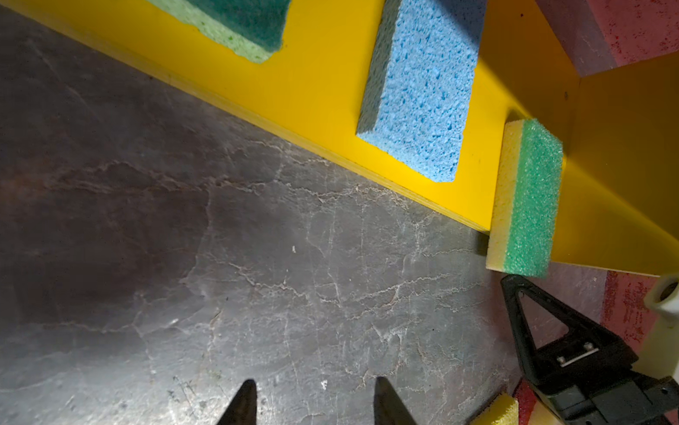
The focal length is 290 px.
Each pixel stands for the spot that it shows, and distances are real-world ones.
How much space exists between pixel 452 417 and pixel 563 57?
0.352 m

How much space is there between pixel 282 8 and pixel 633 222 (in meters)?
0.358

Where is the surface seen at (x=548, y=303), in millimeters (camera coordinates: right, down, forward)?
(172, 71, 254)

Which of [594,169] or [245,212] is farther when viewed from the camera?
[594,169]

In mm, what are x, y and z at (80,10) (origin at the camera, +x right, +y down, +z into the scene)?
(-84, -61, 90)

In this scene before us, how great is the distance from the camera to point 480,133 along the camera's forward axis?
24.1cm

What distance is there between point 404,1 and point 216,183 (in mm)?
131

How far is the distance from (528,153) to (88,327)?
0.300 m

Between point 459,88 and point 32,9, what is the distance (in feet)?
0.664

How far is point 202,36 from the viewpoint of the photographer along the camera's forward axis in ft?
0.369

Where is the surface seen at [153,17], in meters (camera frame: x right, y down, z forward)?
(-0.067, -0.065, 0.103)

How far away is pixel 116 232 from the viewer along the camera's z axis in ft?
0.346

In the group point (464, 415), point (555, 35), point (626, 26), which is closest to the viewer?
point (464, 415)

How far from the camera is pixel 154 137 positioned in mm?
113

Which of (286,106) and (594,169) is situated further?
(594,169)

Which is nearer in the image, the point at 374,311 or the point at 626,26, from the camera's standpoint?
the point at 374,311

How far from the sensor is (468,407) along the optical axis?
271mm

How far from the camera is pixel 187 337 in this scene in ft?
0.400

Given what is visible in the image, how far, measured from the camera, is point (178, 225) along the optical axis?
11.9cm

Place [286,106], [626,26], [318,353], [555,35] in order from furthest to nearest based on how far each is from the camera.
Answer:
[626,26] → [555,35] → [318,353] → [286,106]

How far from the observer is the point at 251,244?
140mm

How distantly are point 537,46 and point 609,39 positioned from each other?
0.282m

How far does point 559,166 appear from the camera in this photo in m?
0.279
